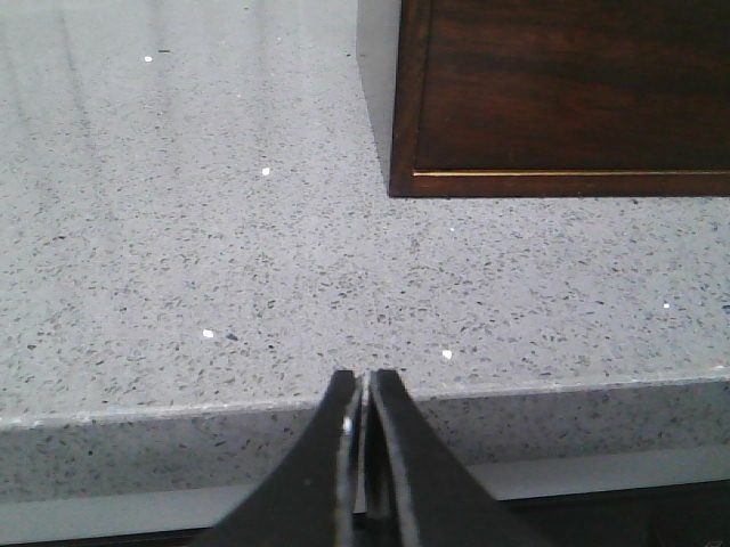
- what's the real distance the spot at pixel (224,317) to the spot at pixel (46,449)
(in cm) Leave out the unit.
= 6.7
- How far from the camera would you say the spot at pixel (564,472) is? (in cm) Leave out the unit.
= 20.4
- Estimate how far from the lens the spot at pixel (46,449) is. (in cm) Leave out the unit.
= 17.4
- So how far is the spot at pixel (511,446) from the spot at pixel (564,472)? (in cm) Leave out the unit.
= 2.6
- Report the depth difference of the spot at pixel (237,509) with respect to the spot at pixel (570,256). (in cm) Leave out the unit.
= -17.8
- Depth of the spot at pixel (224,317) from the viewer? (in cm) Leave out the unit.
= 20.8
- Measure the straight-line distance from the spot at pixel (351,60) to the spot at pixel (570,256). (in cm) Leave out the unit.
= 29.6
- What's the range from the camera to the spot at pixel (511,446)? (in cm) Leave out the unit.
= 19.5
